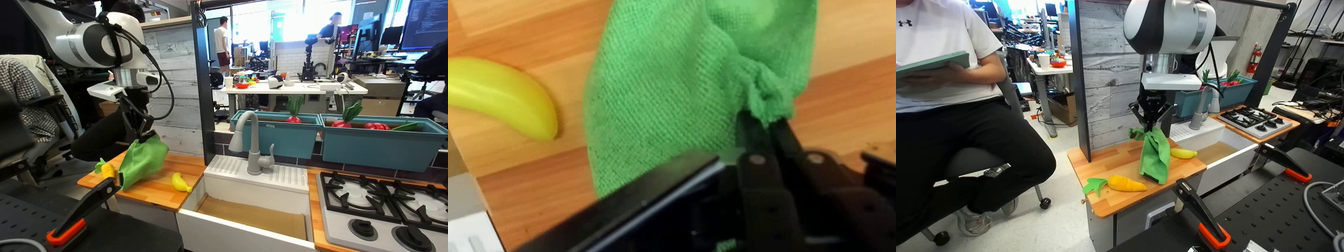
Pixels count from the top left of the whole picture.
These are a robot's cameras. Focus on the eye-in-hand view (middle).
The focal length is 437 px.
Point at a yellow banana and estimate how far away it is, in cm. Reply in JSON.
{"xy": [484, 93], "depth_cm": 26.4}
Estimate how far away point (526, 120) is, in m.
0.273
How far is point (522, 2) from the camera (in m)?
0.276
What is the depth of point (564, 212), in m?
0.315
